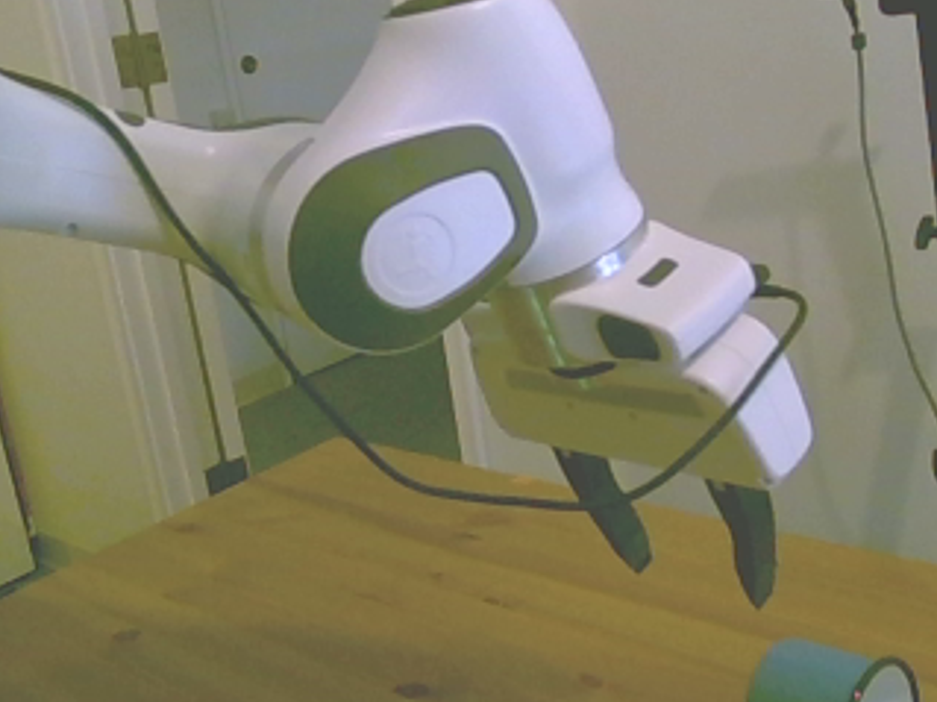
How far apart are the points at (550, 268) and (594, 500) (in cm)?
18.9
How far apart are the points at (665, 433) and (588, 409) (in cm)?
5.0
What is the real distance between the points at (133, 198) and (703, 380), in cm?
27.2
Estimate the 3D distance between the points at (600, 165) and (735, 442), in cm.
14.1
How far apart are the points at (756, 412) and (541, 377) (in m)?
0.139
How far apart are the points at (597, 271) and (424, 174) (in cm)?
10.6
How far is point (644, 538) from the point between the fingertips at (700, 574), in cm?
4.2
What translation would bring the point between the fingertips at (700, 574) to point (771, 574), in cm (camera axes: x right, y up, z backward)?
3.1, 0.9, 3.9
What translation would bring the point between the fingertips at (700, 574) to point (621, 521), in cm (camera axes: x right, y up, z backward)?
-4.3, 2.7, -1.3
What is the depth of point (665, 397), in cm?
56.1
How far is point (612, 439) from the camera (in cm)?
60.7
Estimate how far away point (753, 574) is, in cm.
60.3
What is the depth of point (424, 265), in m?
0.478
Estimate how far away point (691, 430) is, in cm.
55.7
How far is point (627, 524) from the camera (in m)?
0.673
